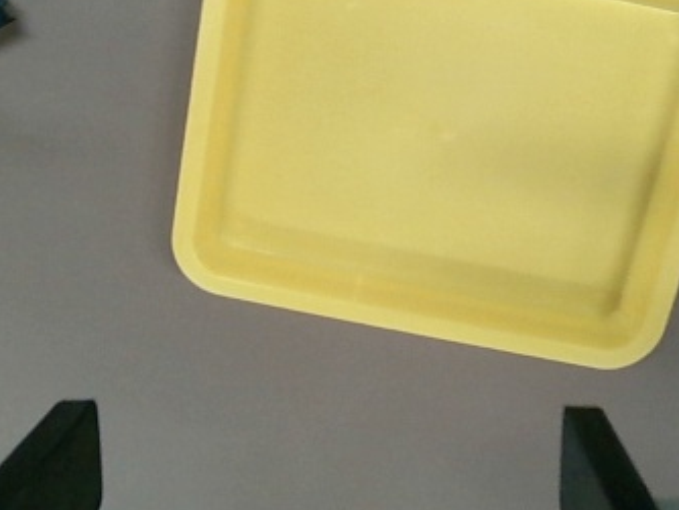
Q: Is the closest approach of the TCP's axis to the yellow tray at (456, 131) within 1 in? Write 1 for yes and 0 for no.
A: 0
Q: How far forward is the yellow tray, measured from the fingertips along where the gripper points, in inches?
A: 14.3 in
